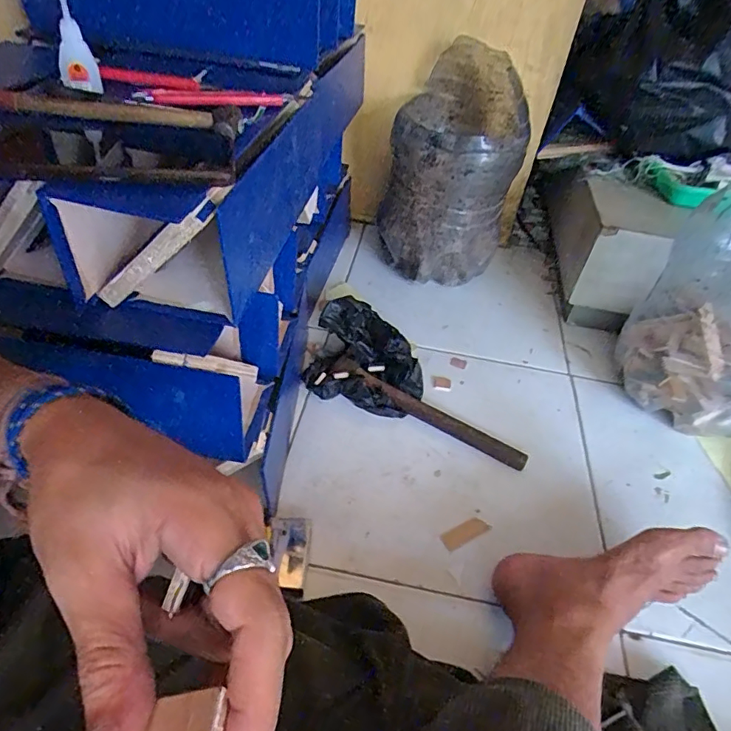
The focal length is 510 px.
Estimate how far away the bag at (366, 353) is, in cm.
75.2
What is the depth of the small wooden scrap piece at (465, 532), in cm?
61.1
